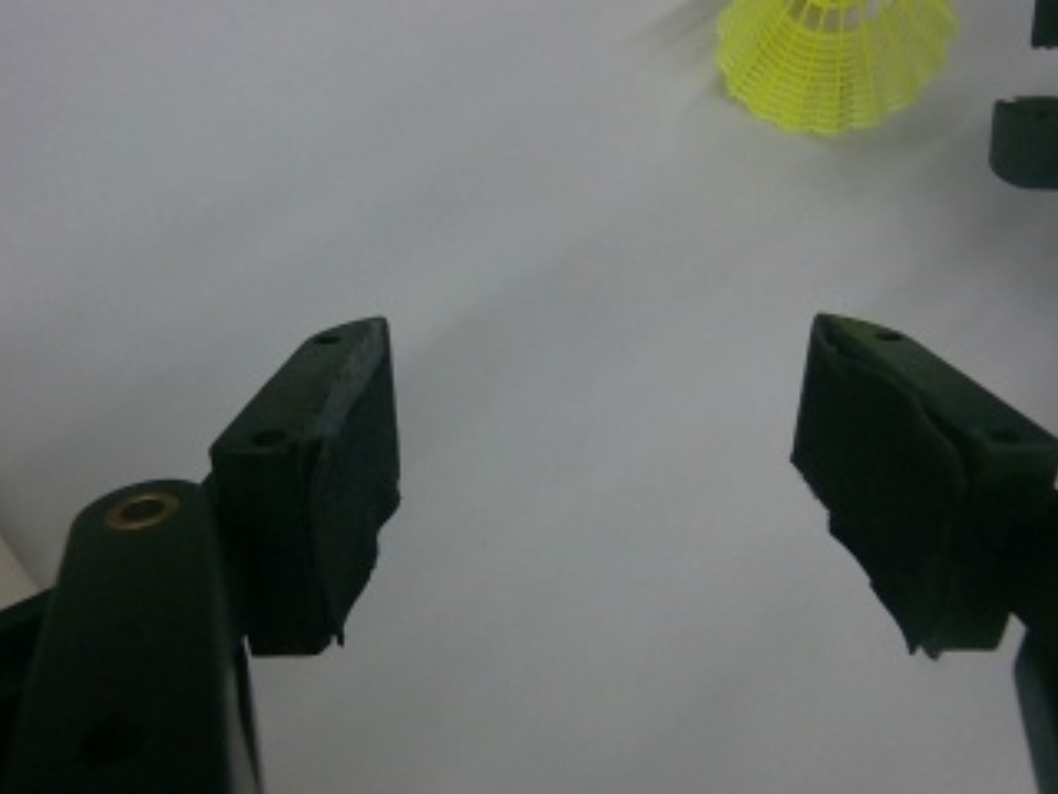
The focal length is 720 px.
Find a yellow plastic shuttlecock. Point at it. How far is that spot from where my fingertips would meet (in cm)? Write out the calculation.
Where the fingertips would meet: pixel (580, 366), depth ≈ 10.8 cm
Yellow plastic shuttlecock: pixel (828, 61), depth ≈ 23.4 cm
Forward = object depth - fingertip depth = 23.4 - 10.8 = 12.6 cm
Right of the fingertips ≈ 8.7 cm
Down from the fingertips ≈ -10.6 cm
Total distance = √(forward² + right² + down²) = √(12.6² + 8.7² + (-10.6)²) = 18.6 cm
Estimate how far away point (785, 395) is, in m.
0.23
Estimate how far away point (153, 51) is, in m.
0.21
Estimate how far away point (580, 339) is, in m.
0.22
